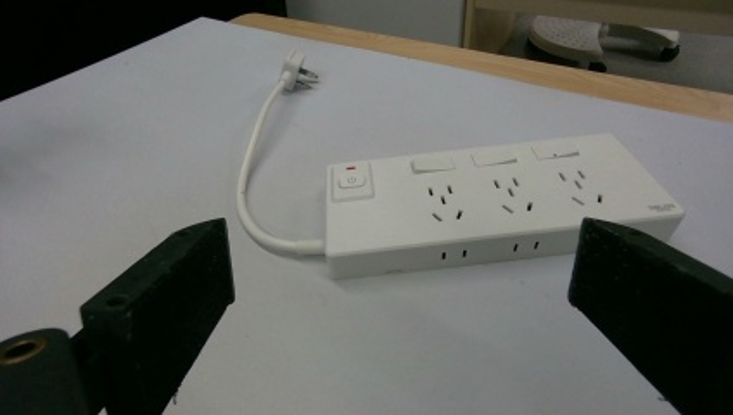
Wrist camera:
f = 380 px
> Can you tell whether the power strip is farther from the camera or closer to it than the plug?
Closer
> Looking from the power strip in the image, is the plug up or down?
Up
> Is the plug to the right of the power strip or to the left of it, in the image?
Left
